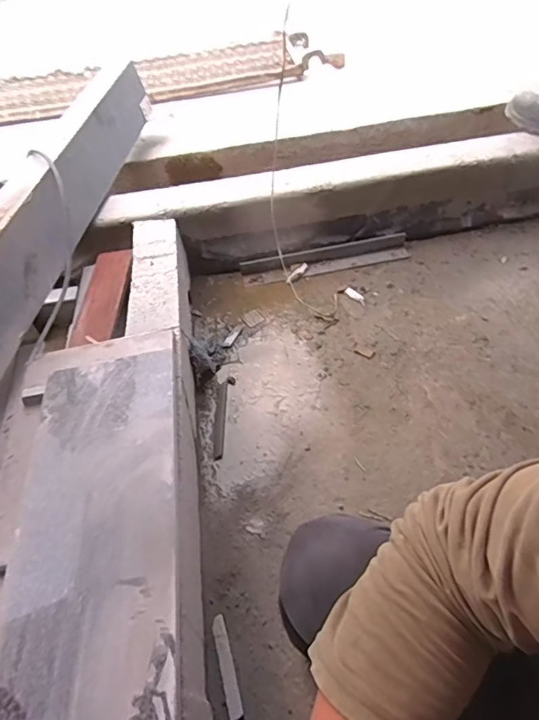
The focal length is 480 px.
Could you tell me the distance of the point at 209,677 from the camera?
757mm

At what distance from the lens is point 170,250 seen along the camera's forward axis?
1.127 metres

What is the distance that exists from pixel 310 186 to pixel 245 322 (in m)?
0.389

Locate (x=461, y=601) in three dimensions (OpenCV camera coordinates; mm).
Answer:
(123, 154, 314)

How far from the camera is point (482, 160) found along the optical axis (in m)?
1.227

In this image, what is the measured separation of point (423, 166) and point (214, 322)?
68.5cm

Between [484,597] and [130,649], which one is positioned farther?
[130,649]

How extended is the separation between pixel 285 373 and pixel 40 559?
64.4cm

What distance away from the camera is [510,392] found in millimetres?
1041

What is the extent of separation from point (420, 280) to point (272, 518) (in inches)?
29.49

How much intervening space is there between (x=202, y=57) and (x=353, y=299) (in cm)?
134.7

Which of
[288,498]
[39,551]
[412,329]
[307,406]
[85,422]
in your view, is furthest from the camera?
[412,329]

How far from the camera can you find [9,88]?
6.110 feet

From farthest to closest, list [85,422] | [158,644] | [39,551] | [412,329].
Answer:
[412,329] > [85,422] > [39,551] > [158,644]

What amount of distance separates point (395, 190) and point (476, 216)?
27.1 cm

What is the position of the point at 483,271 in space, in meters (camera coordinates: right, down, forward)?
(0.570, -0.238, 1.278)

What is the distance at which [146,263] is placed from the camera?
1110 mm

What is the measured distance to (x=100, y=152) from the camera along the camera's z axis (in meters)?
1.212

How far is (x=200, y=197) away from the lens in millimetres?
1212

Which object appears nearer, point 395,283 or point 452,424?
point 452,424

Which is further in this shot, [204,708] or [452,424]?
[452,424]

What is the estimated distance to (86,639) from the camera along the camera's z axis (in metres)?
0.561

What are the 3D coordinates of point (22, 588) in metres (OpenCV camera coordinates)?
(-0.309, 0.284, 0.602)
